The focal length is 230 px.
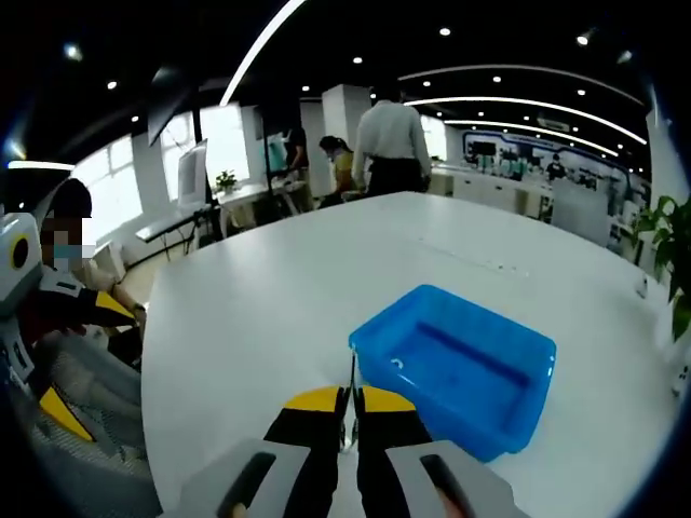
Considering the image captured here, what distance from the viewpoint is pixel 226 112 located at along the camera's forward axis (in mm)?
3067

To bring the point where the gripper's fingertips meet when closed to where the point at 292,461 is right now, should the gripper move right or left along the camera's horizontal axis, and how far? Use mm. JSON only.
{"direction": "left", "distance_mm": 19}

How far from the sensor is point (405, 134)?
1.193 m

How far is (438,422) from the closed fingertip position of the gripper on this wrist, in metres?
0.085

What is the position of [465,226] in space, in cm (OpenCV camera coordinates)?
(33.6, -14.0, 58.3)

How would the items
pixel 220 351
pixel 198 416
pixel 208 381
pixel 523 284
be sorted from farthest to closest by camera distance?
pixel 523 284 > pixel 220 351 > pixel 208 381 > pixel 198 416

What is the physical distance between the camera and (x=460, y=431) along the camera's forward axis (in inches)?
4.86

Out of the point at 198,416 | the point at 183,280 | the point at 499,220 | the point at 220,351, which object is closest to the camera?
the point at 198,416

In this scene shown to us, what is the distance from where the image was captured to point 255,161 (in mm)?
3839

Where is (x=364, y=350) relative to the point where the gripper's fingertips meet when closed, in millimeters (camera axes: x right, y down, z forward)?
(9, -1, 53)

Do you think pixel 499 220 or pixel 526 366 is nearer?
pixel 526 366

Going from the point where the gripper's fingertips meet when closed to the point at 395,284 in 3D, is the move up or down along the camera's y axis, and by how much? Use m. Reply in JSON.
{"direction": "up", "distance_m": 0.047}

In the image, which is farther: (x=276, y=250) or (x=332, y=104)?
(x=332, y=104)

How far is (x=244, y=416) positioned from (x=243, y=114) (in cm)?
494.4

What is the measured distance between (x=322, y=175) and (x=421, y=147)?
3454 mm

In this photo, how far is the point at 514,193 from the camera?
1.718 meters

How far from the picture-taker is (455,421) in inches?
4.88

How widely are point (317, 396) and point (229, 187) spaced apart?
326.1 centimetres

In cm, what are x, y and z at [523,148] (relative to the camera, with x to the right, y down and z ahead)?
(360.3, -261.3, 311.9)

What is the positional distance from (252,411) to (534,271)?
1.673 feet

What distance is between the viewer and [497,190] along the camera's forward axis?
1.857m

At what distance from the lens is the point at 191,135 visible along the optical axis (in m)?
2.896

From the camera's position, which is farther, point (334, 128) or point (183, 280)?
point (334, 128)

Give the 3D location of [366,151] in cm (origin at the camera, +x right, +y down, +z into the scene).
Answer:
(12.0, -81.4, 134.8)

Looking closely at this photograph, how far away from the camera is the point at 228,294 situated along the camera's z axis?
367 mm

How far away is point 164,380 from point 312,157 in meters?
4.625

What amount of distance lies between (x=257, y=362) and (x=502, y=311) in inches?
12.80
